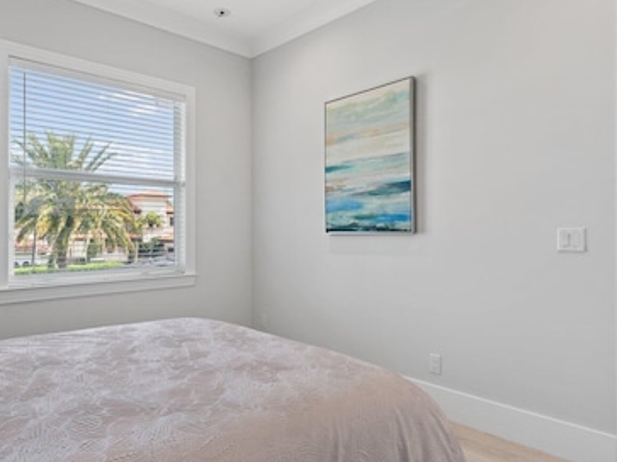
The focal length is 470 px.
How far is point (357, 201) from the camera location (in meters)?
3.25

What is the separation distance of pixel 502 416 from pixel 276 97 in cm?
284

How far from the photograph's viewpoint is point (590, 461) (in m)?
2.27

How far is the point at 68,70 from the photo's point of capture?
309 cm

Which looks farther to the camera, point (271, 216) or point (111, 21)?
point (271, 216)

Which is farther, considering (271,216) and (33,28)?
(271,216)

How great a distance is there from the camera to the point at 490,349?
2.66 meters

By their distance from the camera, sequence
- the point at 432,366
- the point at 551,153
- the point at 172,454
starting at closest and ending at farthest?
the point at 172,454, the point at 551,153, the point at 432,366

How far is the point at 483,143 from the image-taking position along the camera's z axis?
2.69m

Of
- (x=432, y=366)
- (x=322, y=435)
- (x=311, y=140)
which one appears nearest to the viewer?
(x=322, y=435)

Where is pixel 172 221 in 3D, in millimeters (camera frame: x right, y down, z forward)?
(-1093, -74, 3712)

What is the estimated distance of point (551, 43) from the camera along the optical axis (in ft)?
7.93

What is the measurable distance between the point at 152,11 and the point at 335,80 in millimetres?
1454

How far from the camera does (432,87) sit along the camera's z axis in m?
2.91

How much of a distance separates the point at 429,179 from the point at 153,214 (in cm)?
207

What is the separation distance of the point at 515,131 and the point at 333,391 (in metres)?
1.85

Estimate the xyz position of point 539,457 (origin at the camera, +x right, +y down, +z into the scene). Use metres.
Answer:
(1.15, 1.13, 2.38)

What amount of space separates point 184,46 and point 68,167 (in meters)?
1.33

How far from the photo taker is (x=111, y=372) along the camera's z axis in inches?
62.1

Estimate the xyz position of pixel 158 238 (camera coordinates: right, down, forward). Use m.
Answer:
(-1.18, 0.06, 3.64)

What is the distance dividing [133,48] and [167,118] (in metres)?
0.54

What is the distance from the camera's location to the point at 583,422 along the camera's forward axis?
231 centimetres
